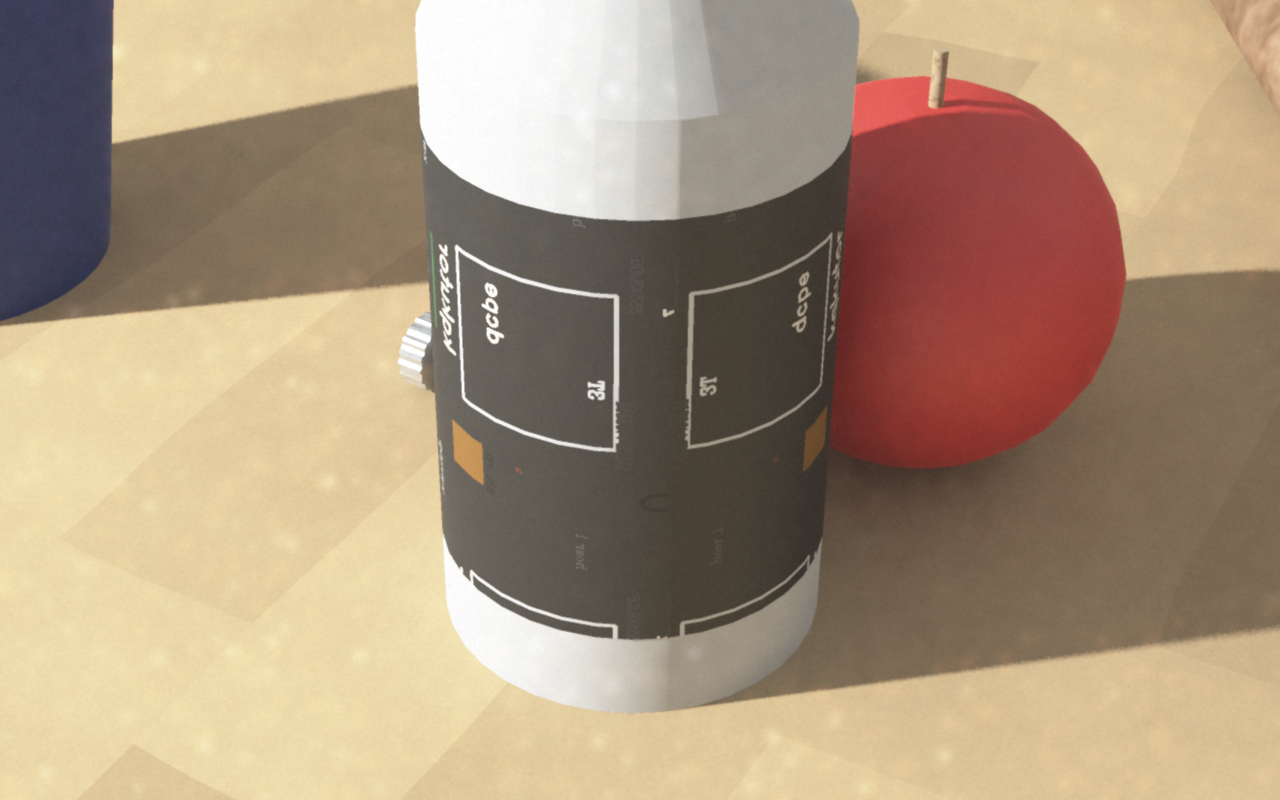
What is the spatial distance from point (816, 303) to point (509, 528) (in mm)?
56

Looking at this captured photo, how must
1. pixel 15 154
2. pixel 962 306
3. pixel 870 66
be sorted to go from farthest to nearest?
pixel 870 66 > pixel 15 154 > pixel 962 306

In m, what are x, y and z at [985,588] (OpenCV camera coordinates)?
(0.057, 0.031, 0.355)

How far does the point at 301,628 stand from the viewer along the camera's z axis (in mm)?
346

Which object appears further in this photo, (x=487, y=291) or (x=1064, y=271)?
(x=1064, y=271)

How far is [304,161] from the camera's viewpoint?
1.550 feet

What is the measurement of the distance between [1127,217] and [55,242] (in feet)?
0.722

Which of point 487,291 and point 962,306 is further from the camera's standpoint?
point 962,306

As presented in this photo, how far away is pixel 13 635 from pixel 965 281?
0.531 ft

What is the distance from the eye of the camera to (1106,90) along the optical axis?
1.655 ft

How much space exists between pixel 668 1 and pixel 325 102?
0.238 m

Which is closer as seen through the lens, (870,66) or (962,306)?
(962,306)

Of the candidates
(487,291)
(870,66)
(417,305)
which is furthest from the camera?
(870,66)

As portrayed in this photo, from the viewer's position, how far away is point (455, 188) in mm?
291

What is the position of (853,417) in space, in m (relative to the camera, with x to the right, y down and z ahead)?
(0.035, 0.003, 0.356)

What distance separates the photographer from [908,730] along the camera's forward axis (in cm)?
32.8

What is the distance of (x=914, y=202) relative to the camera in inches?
13.49

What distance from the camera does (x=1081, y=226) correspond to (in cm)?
35.0

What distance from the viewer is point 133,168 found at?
1.539ft

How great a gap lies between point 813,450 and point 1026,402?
0.050 metres

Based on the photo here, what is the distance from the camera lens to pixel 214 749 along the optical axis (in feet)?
1.060

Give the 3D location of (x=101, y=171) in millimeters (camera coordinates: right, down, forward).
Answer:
(-106, -45, 425)

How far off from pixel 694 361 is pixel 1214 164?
22.2 centimetres
